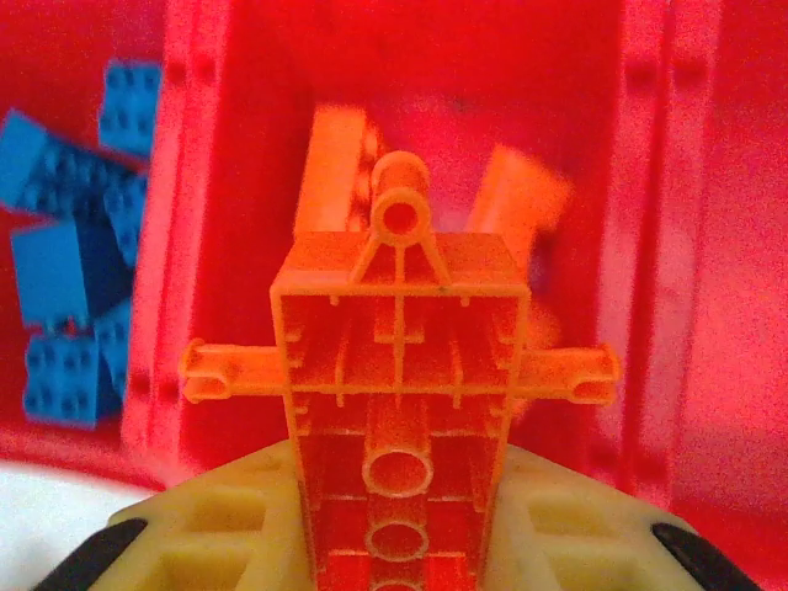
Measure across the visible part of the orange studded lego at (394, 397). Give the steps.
Physical size ~ 4.6 cm
Opposite edges: (302, 494), (518, 268)
Size in the image = sqrt((518 - 302)**2 + (494 - 268)**2) = 313 px
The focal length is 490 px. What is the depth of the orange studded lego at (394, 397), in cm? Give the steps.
Depth = focal length * physical size / size in the image = 490 * 4.6 / 313 = 7.2 cm
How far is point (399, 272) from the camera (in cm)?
6.3
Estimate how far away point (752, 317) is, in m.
0.170
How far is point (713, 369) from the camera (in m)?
0.173
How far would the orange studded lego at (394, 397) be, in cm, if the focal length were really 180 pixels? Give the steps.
Depth = focal length * physical size / size in the image = 180 * 4.6 / 313 = 2.6 cm
